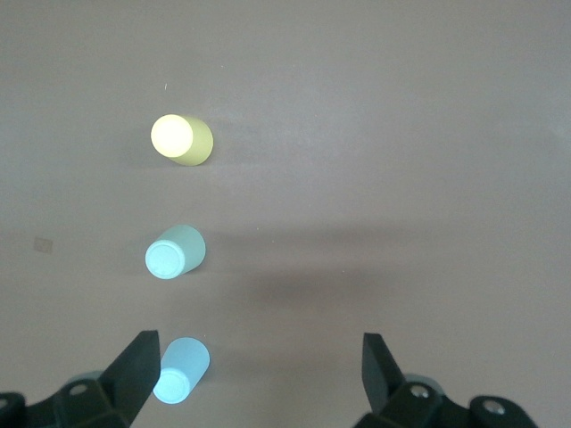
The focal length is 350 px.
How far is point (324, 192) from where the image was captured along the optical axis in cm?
54.8

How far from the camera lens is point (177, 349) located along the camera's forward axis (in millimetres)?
555

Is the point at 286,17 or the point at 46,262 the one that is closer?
the point at 286,17

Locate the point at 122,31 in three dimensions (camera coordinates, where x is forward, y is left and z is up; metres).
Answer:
(0.521, 0.252, 0.280)

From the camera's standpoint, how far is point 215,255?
1.844ft

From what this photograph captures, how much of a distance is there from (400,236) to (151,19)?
0.51 m

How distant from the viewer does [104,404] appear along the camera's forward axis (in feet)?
0.34

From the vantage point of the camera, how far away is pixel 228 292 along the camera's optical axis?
0.57 meters

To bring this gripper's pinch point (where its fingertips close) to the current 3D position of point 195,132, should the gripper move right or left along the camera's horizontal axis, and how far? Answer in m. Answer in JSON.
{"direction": "left", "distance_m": 0.116}

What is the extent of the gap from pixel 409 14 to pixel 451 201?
0.29 m

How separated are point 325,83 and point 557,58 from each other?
0.35 metres

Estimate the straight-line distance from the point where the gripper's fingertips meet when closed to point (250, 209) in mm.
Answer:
398

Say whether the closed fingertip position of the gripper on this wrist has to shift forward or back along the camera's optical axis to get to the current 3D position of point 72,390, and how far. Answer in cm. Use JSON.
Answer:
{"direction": "back", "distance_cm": 5.9}

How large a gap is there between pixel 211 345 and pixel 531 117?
63.2 cm

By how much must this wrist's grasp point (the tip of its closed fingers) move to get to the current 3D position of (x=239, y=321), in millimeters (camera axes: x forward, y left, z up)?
(411, 70, -117)

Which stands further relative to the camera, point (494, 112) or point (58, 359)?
point (58, 359)

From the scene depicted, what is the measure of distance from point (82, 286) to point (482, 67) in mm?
728

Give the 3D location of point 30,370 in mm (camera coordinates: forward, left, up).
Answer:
(588, 441, -267)

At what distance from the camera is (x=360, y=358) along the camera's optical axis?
581 millimetres

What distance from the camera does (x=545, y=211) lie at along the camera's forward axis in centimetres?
54.9

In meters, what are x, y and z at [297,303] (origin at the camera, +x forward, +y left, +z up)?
(0.570, -0.016, -0.146)

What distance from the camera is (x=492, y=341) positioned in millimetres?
575

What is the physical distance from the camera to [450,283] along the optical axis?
0.56m

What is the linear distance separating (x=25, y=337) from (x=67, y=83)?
16.87 inches
